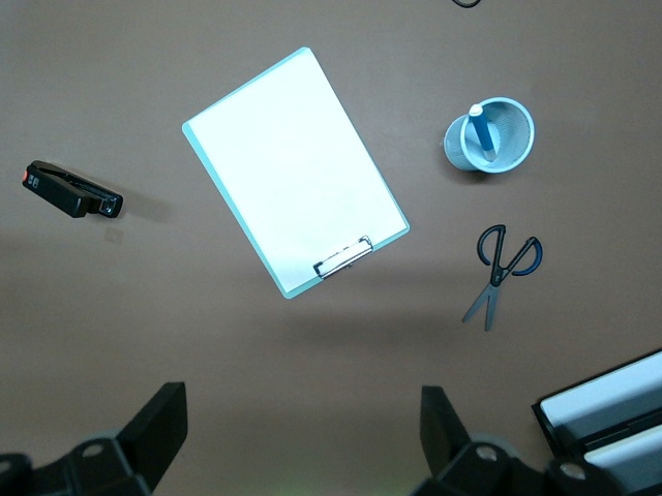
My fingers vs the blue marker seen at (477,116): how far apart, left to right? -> 7.3 in right
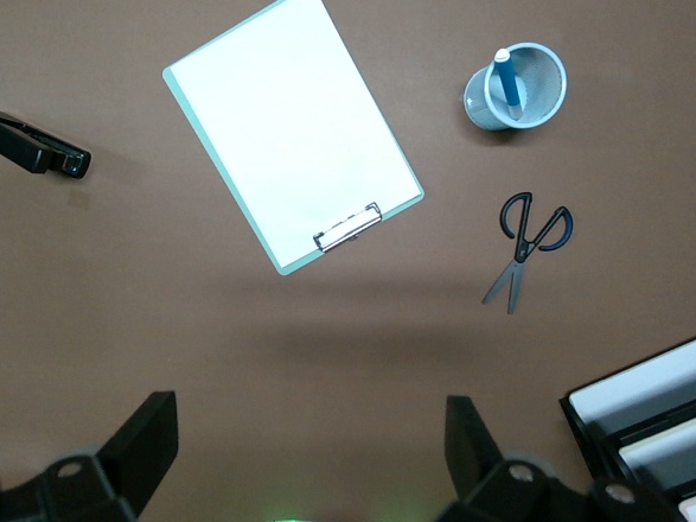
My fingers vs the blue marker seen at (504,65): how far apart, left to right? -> 7.2 in right
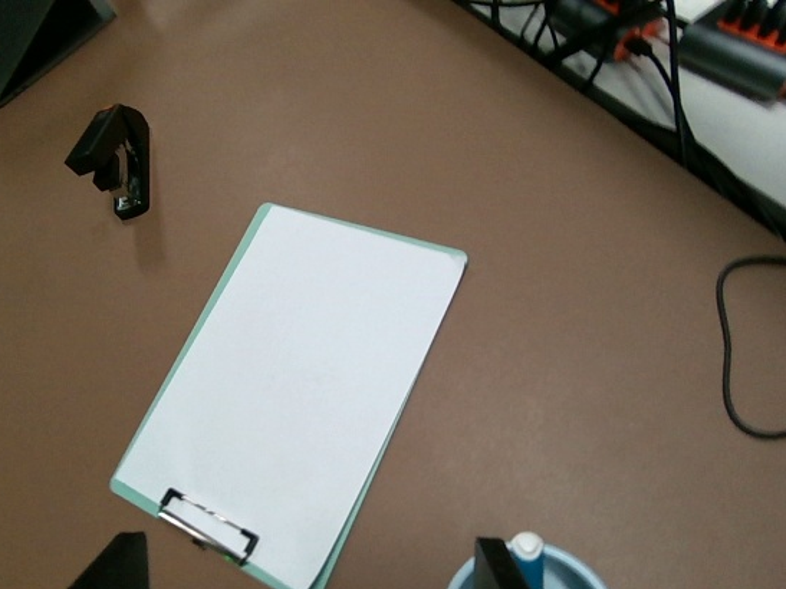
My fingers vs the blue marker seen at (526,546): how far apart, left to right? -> 3.8 in right
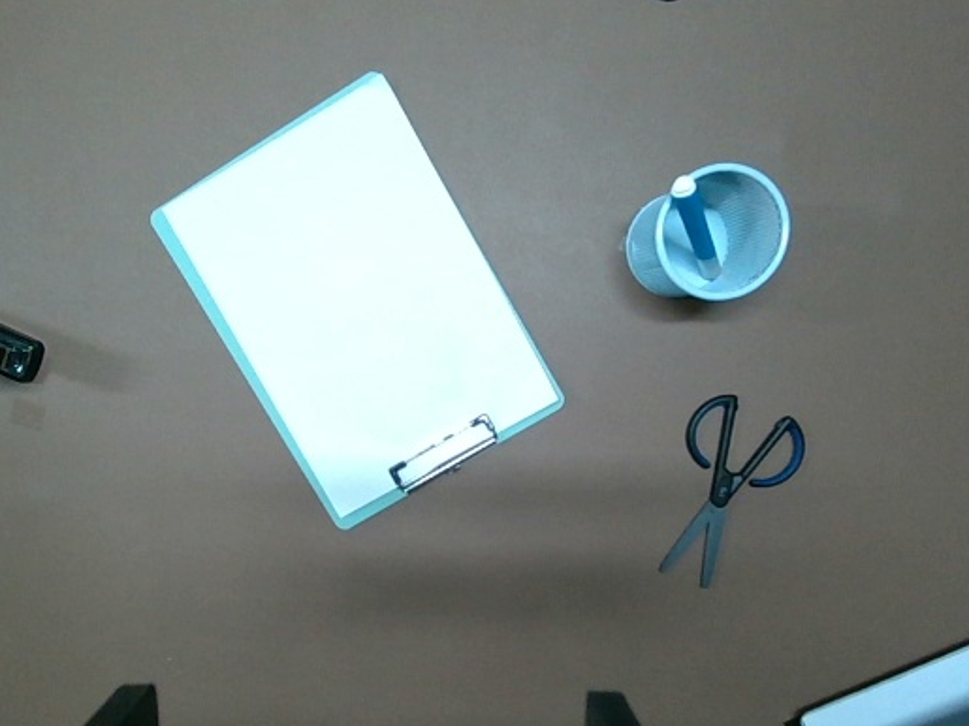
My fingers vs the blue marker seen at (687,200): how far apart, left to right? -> 7.4 in right
